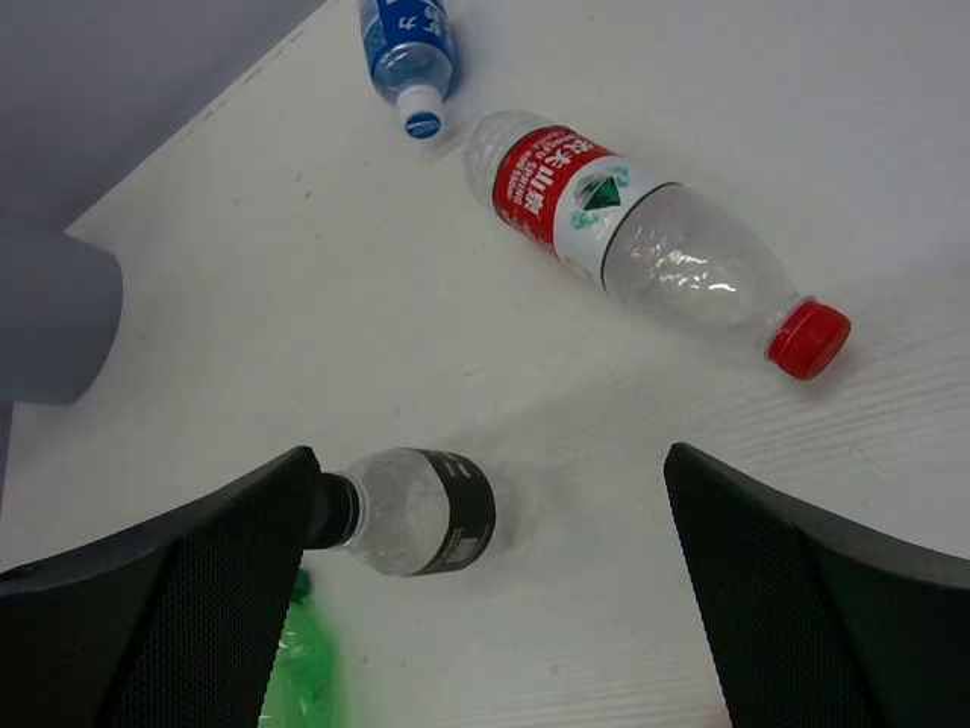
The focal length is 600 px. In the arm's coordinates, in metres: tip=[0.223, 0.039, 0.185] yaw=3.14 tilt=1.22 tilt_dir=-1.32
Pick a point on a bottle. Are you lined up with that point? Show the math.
Bottle: pixel (661, 249)
Spot straight below the gripper: (696, 489)
Gap right in the picture ≈ 0.009 m (as if seen from straight overhead; perspective puts the point's pixel left of the landing spot)
Gap up in the picture ≈ 0.104 m
Picture right, in the arm's axes = (cos(yaw), sin(yaw)) = (cos(3.14), sin(3.14)) = (-1.000, 0.002)
Picture up, in the arm's axes = (-sin(yaw), cos(yaw)) = (-0.002, -1.000)
Move = gap right × picture right + gap up × picture up = 0.009 × (-1.000, 0.002) + 0.104 × (-0.002, -1.000) = (-0.009, -0.104) m
Target = tip + move = (0.223, 0.039) + (-0.009, -0.104) = (0.214, -0.065) m
Length of the move = √((-0.009)² + (-0.104)²) = 0.104 m
Lined up (within 0.02 m)? 0.104 ≥ 0.02, so no
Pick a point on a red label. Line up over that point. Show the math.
Red label: pixel (540, 166)
Spot straight below the gripper: (696, 489)
Gap right in the picture ≈ -0.047 m
Gap up in the picture ≈ 0.163 m
Picture right, in the arm's axes = (cos(yaw), sin(yaw)) = (cos(3.14), sin(3.14)) = (-1.000, 0.002)
Picture up, in the arm's axes = (-sin(yaw), cos(yaw)) = (-0.002, -1.000)
Move = gap right × picture right + gap up × picture up = -0.047 × (-1.000, 0.002) + 0.163 × (-0.002, -1.000) = (0.047, -0.163) m
Target = tip + move = (0.223, 0.039) + (0.047, -0.163) = (0.270, -0.124) m
Length of the move = √(0.047² + (-0.163)²) = 0.170 m
Lined up before moving (within 0.02 m)? 0.170 ≥ 0.02, so no
